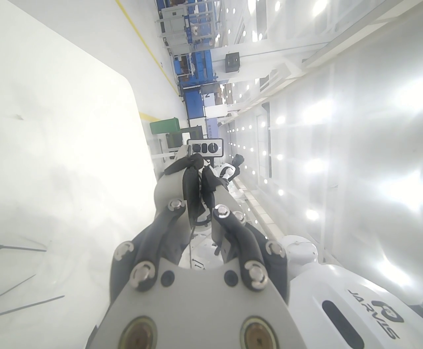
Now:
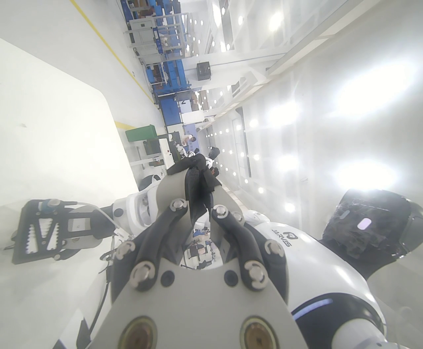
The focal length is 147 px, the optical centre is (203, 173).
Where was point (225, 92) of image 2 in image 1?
[252, 85]
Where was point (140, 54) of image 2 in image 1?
[169, 44]
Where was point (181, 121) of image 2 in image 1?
[204, 115]
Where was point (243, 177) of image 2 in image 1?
[262, 177]
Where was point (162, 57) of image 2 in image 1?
[191, 47]
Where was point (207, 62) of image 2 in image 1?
[237, 53]
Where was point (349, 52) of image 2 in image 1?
[417, 39]
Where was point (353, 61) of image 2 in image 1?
[420, 51]
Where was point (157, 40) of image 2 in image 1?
[187, 29]
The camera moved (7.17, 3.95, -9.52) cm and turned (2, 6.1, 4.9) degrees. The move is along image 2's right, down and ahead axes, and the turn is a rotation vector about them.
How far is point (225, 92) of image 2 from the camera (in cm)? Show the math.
In image 1: (252, 85)
Lens distortion: small
Corrected for the turn = (252, 85) rotated by (-2, -6.1, -4.9) degrees = (227, 91)
Shift in x = 227 - 225 = 2 px, too small to triangulate
Depth by eye ≈ 621.6 cm
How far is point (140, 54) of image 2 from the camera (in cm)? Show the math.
In image 1: (169, 44)
Lens distortion: small
Corrected for the turn = (169, 44) rotated by (-2, -6.1, -4.9) degrees = (142, 53)
Shift in x = 142 - 140 = 2 px, too small to triangulate
Depth by eye ≈ 437.1 cm
